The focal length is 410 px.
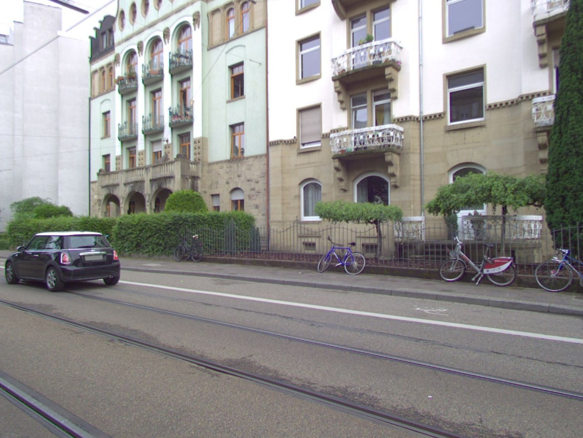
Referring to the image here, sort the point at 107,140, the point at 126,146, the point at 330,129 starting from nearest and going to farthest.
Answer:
the point at 330,129 < the point at 126,146 < the point at 107,140

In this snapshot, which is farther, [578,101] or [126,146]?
[126,146]

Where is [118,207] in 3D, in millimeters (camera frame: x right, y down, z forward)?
(-13010, -865, 30442)

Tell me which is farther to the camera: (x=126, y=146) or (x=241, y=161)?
(x=126, y=146)

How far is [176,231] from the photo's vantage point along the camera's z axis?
57.6 ft

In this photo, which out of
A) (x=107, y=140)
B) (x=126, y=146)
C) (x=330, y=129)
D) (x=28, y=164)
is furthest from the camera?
(x=28, y=164)

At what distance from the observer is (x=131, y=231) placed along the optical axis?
19506 millimetres

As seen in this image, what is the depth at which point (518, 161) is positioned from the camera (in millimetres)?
15214

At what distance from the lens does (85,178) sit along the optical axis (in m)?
39.4

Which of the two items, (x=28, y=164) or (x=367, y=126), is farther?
(x=28, y=164)

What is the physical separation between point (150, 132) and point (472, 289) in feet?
79.0

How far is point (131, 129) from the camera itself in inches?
1227

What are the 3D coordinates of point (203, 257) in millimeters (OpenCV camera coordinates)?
(-3531, 1475, 16388)

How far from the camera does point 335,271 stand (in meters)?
12.5

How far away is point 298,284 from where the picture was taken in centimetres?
1077

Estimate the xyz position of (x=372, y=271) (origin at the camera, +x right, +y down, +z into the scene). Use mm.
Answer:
(2304, 1457, 11877)

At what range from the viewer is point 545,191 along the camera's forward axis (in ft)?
35.9

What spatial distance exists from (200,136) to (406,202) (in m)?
13.4

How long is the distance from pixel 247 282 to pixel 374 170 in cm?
926

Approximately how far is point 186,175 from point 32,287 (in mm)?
14478

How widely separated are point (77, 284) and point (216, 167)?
16.5 m

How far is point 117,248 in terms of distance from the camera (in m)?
9.43

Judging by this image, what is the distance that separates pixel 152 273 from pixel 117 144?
2019 cm
